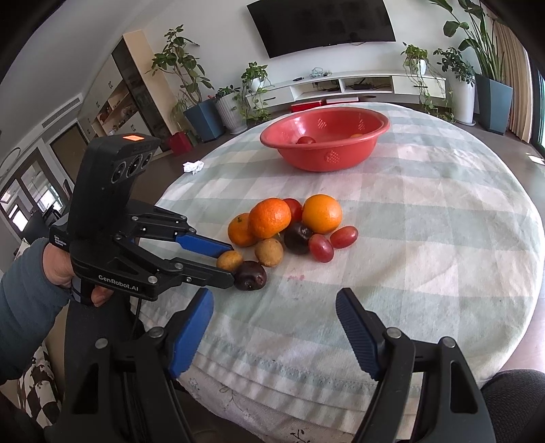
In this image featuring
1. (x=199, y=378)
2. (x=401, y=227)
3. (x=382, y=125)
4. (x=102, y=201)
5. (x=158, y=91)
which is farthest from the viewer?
(x=158, y=91)

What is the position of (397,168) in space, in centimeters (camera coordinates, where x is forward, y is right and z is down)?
(23.8, 17.0, -9.3)

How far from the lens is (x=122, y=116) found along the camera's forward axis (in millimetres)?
2779

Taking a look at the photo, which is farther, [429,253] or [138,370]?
[429,253]

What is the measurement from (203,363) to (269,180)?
10.19 inches

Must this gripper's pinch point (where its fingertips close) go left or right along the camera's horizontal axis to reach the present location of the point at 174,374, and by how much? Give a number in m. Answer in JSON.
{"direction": "left", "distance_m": 0.035}

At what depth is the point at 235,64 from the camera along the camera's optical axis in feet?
5.974

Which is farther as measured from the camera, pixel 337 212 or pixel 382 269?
pixel 337 212

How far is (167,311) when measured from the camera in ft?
0.625

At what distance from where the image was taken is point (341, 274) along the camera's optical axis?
0.556 ft

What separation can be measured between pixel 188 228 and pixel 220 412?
0.176m

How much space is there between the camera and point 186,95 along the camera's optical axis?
2.140 m

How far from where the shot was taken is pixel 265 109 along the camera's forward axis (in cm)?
195.7

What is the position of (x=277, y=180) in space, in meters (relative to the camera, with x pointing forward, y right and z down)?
(0.304, 0.007, -0.083)

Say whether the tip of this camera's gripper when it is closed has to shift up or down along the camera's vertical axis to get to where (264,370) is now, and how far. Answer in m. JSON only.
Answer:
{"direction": "down", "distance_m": 0.059}

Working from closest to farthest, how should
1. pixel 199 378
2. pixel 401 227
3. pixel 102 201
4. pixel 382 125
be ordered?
pixel 102 201 < pixel 199 378 < pixel 401 227 < pixel 382 125

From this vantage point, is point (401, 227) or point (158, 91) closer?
point (401, 227)

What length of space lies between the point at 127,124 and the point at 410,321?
443.9 cm

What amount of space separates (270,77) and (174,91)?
158.3 cm

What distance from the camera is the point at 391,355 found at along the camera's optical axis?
0.061 metres

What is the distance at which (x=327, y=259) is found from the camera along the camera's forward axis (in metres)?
0.175

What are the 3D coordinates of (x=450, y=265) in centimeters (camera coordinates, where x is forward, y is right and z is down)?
(13.1, 15.5, 2.5)

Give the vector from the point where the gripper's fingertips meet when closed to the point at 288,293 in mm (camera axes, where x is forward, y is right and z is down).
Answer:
(45, 12, 12)

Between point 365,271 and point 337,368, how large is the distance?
83mm

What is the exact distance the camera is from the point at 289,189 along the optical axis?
0.277 meters

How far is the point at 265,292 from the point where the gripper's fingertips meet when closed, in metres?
0.055

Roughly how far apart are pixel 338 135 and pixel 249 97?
6.775 ft
